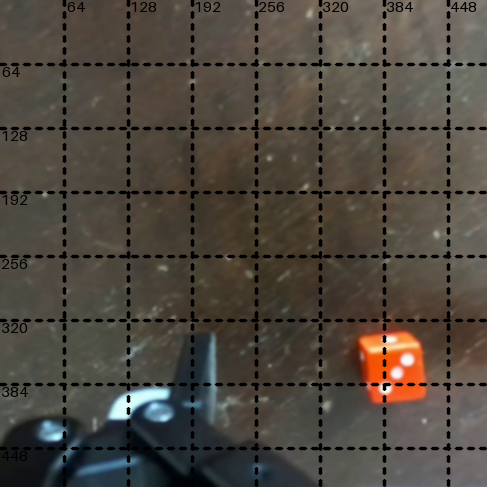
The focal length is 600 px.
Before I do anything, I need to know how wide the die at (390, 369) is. It's about 17 millimetres across.
